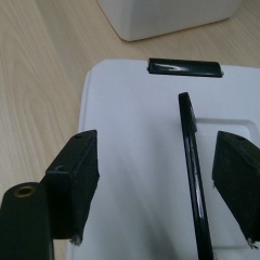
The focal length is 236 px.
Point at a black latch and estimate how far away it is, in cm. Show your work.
Position in the image: (183, 67)
Opposite edges: (147, 65), (220, 69)
Apparent size = sqrt((220 - 147)^2 + (69 - 65)^2) = 73 px
Physical size: about 6.8 cm
Depth = focal length * physical size / apparent size = 236 * 6.8 / 73 = 22.0 cm
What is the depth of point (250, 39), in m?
0.29
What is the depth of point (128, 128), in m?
0.19
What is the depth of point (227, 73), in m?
0.22
